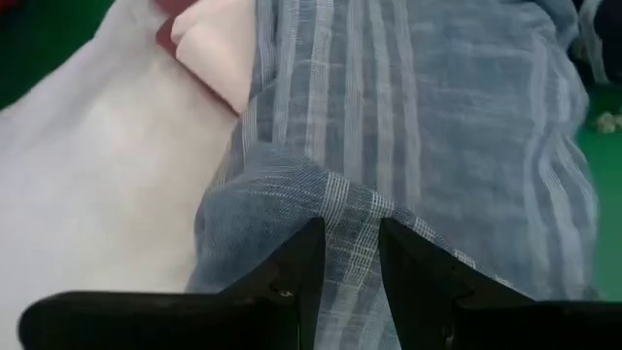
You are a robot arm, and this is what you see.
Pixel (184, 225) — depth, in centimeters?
17.1 cm
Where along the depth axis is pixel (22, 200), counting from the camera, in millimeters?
156 mm
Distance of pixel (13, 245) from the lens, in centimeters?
15.2 cm
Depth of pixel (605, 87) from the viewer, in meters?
0.283 m
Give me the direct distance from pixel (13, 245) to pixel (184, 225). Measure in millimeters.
79 mm
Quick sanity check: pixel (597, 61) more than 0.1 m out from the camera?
Yes
